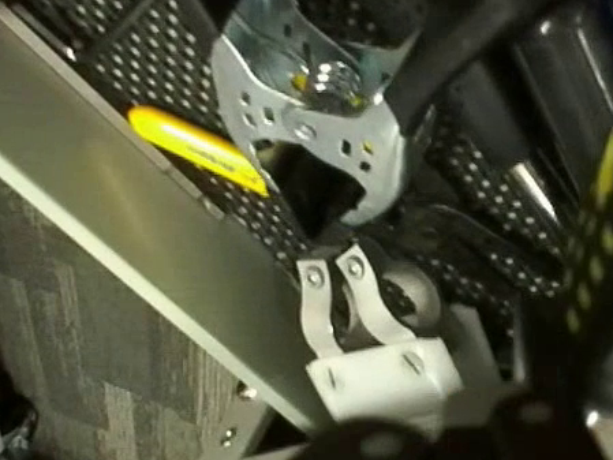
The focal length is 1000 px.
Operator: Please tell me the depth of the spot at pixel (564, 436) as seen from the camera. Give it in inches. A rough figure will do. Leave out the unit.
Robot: 5
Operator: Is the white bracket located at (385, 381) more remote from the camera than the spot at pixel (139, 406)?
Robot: no
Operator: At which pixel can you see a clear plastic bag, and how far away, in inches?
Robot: no clear plastic bag in view
